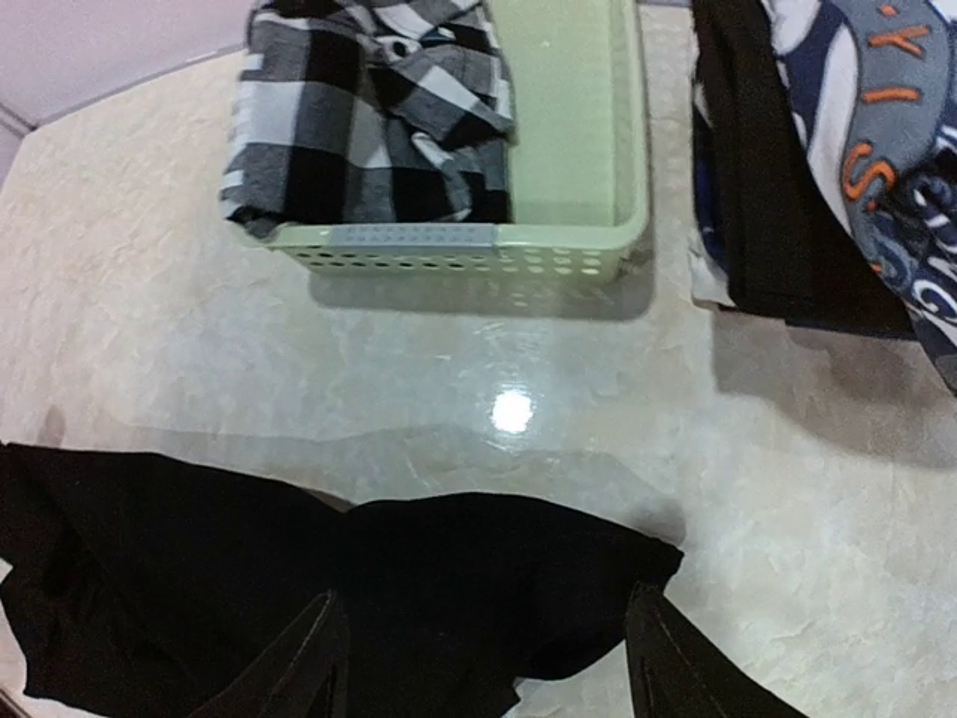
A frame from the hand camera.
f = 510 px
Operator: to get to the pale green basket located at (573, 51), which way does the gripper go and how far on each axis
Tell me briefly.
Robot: Head 6.8 centimetres right, 15.4 centimetres up and 32.4 centimetres forward.
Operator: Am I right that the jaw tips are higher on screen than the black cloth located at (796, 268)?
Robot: No.
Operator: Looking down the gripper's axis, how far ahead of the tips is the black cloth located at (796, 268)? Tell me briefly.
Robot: Roughly 8.5 centimetres.
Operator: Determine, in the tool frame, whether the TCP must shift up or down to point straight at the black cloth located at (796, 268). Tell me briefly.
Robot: Go up.
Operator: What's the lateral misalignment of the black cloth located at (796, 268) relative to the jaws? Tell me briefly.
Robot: For the black cloth located at (796, 268): 10.7 centimetres right.
